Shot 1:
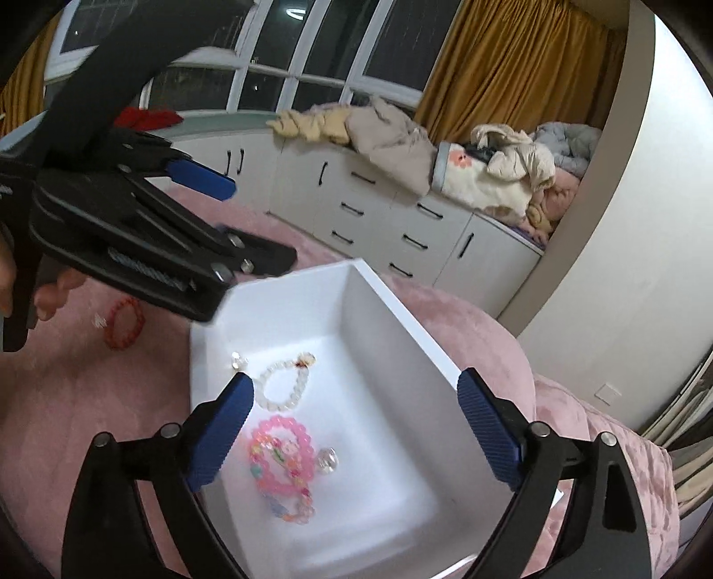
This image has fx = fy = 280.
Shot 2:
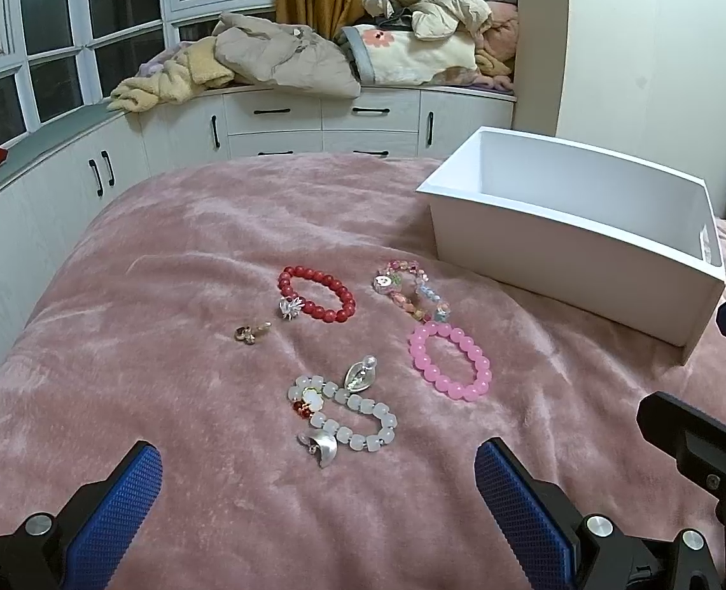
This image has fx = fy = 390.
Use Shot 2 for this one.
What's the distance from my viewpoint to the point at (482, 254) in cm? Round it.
~37 cm
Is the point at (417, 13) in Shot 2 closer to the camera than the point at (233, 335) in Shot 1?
no
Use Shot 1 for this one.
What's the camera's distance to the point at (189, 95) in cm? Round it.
~109 cm
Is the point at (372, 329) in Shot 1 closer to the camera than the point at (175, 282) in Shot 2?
yes
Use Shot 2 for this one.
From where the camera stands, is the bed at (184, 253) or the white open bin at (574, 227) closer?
the white open bin
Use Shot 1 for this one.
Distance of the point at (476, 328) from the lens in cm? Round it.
~34 cm
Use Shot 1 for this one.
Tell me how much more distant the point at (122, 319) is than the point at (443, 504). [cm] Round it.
~7 cm
